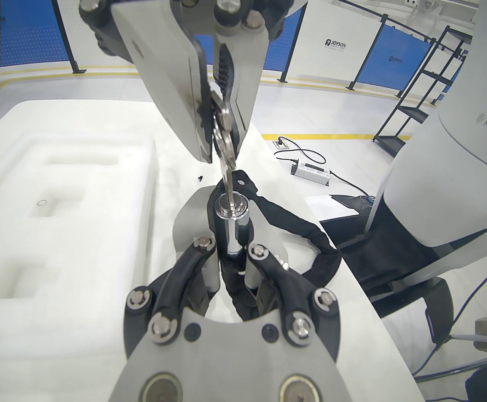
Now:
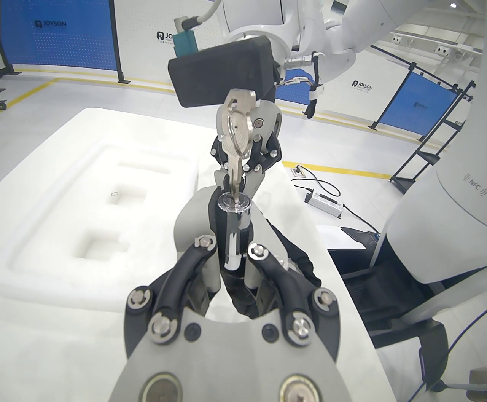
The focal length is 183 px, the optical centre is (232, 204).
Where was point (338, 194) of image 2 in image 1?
[323, 161]
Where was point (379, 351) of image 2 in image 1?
[385, 320]
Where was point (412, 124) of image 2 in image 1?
[389, 80]
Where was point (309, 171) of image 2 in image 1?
[291, 142]
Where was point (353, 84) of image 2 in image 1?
[326, 43]
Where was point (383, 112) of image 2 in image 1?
[359, 71]
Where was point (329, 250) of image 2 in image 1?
[321, 222]
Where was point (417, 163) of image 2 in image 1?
[399, 119]
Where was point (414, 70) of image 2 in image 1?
[387, 22]
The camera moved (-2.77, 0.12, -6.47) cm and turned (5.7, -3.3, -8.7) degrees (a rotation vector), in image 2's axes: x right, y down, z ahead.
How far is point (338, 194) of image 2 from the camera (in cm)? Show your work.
Same point in image 1: (323, 161)
Lens distortion: small
Corrected for the turn = (323, 161) rotated by (-5.7, 3.3, 8.7) degrees = (339, 194)
Shift in x = 339 - 338 = 1 px, too small to triangulate
Depth by eye ≈ 167.8 cm
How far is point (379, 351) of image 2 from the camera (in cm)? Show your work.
Same point in image 1: (385, 320)
Lens distortion: too large to triangulate
Depth by eye ≈ 43.9 cm
